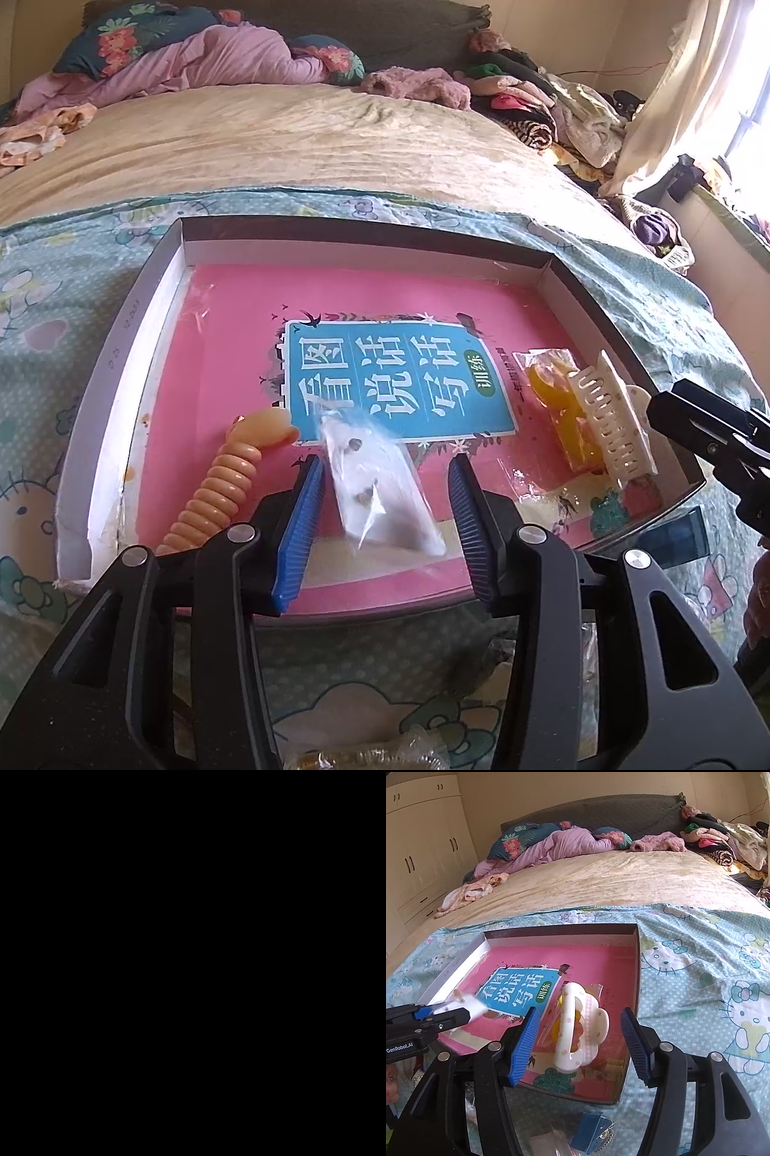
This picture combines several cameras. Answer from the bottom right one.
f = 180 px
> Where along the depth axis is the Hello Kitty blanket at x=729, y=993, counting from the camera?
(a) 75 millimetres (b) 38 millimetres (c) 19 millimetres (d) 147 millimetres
(d)
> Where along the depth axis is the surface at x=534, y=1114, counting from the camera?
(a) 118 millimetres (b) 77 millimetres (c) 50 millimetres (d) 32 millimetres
(a)
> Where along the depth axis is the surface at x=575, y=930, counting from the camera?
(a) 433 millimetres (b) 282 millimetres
(b)
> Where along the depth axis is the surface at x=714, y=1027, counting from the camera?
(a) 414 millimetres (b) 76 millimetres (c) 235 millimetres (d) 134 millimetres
(d)
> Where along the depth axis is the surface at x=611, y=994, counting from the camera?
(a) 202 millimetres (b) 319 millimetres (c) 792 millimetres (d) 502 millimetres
(a)
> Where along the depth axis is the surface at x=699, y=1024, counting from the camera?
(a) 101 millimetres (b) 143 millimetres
(b)
